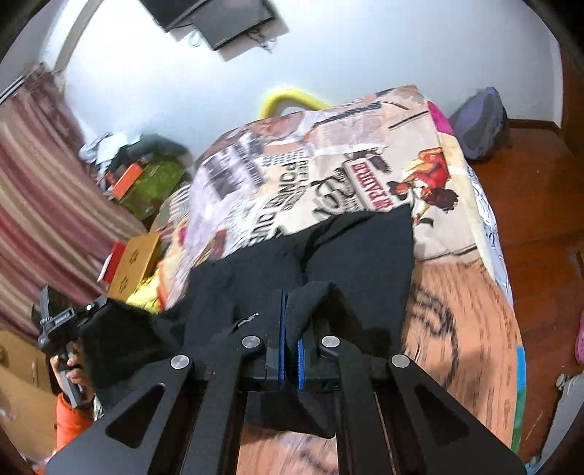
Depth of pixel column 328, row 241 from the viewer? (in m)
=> 0.275
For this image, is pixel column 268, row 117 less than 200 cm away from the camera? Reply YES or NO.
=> YES
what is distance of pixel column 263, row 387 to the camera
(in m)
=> 0.066
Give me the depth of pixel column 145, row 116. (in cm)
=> 126.6
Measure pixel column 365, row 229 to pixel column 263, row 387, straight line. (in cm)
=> 22.8
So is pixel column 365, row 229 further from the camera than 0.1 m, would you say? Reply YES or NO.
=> YES
